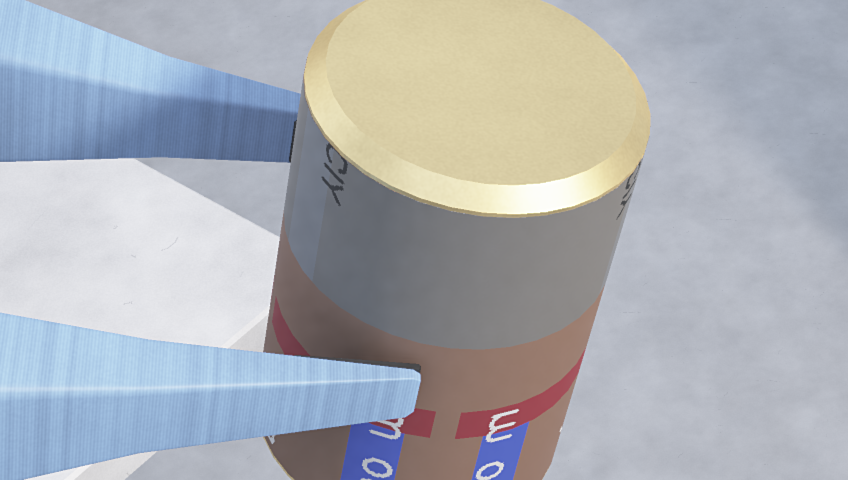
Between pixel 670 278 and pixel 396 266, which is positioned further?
pixel 670 278

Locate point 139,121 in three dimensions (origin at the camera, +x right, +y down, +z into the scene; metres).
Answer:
(-0.067, -0.028, 0.490)

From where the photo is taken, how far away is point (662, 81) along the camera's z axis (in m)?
2.39

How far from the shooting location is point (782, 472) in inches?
76.70

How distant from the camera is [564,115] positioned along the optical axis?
1.413ft

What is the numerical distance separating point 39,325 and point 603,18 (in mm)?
2107

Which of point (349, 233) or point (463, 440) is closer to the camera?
point (349, 233)

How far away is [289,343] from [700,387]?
160.7cm

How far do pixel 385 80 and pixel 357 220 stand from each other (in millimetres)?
30

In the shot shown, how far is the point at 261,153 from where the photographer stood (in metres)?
0.50

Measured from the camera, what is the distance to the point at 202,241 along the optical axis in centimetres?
102.6

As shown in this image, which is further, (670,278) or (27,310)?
(670,278)

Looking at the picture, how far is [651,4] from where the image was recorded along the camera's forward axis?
2496 mm

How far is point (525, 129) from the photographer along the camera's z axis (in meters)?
0.42

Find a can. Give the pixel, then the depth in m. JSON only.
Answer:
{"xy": [453, 227], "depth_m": 0.414}

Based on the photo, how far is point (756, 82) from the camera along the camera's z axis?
93.14 inches

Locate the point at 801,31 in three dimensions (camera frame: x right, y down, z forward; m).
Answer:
(0.440, -0.243, 2.423)

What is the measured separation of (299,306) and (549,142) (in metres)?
0.07
